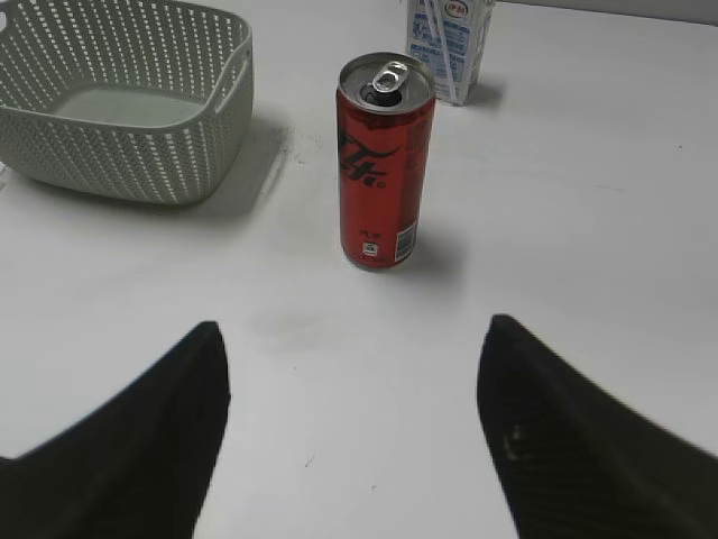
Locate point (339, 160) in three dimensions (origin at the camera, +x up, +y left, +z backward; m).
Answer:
(0.053, 0.013, -0.328)

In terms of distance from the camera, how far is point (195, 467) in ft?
0.324

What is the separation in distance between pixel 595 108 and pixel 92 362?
1.513 ft

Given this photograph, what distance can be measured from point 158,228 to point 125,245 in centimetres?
2.7

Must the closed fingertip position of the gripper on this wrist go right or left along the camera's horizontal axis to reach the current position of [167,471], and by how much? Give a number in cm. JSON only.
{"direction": "left", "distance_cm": 2.9}

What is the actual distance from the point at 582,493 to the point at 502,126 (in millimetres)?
452

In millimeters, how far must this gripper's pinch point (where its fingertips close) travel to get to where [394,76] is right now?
211

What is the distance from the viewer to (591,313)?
0.372 m

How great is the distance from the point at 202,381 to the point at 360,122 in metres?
0.210

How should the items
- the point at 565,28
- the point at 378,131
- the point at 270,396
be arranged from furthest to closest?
the point at 565,28
the point at 270,396
the point at 378,131

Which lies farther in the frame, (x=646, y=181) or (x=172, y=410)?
(x=646, y=181)

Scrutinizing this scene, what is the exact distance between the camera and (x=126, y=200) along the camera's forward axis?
1.433 feet

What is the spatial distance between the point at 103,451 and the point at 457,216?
37.4cm

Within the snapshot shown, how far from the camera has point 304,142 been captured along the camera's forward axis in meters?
0.480

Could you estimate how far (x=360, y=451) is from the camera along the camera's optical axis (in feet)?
1.035

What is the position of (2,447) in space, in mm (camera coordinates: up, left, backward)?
(-113, 205, -317)

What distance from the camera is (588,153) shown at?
18.54 inches

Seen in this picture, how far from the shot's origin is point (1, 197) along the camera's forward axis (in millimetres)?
439

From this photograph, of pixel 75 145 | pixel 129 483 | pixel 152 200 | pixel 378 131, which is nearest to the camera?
pixel 129 483

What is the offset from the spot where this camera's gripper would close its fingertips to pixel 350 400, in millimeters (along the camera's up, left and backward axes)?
(-66, 5, -213)

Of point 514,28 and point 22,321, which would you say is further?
point 514,28

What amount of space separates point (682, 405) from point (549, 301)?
0.321ft

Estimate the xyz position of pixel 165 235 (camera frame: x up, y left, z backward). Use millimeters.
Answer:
(11, 147, -415)

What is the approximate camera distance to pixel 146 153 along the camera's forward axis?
36.9 cm

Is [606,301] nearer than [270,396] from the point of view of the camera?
No

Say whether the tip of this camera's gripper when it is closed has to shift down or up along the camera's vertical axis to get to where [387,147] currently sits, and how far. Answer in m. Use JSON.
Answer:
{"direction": "up", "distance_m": 0.080}

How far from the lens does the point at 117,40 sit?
1.568 ft
